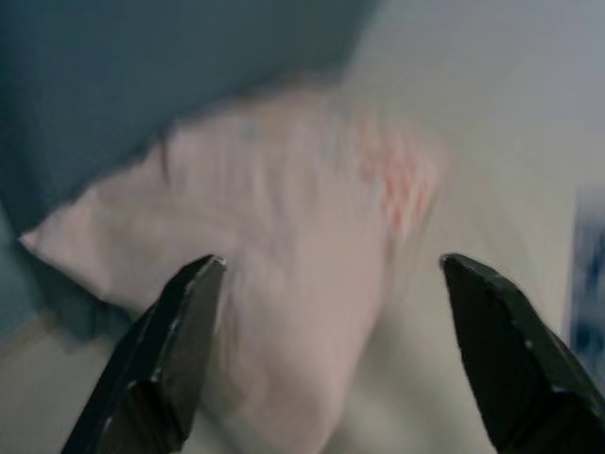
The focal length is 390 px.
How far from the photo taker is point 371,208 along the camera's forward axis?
51.0 cm

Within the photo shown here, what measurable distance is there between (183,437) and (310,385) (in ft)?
1.08

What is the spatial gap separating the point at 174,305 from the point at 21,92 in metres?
0.31

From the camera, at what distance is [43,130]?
32.2 cm

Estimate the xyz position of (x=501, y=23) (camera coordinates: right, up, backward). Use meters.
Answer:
(0.412, 0.428, -0.813)

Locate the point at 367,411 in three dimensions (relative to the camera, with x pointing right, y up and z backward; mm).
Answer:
(72, -220, -455)

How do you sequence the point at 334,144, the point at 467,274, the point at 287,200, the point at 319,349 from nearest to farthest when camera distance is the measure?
the point at 467,274
the point at 319,349
the point at 287,200
the point at 334,144

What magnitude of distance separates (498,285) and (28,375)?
0.90 m

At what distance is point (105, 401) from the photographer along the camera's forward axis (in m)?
0.06

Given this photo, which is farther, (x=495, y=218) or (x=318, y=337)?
(x=495, y=218)

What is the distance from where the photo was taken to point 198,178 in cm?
42.7

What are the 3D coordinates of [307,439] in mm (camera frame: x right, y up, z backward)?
(1, -217, -390)

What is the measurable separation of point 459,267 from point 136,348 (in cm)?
8.0

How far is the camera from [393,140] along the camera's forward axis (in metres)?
0.67

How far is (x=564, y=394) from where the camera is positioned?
2.53 inches

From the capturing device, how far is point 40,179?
0.36 meters

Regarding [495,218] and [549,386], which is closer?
[549,386]

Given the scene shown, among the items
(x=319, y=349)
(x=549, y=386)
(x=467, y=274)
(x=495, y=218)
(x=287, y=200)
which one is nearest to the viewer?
(x=549, y=386)

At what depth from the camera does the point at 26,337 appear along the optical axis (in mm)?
743

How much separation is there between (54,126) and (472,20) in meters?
0.84

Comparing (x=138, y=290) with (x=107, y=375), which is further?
(x=138, y=290)

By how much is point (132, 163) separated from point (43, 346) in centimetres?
54.6

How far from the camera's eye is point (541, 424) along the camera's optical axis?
0.226ft
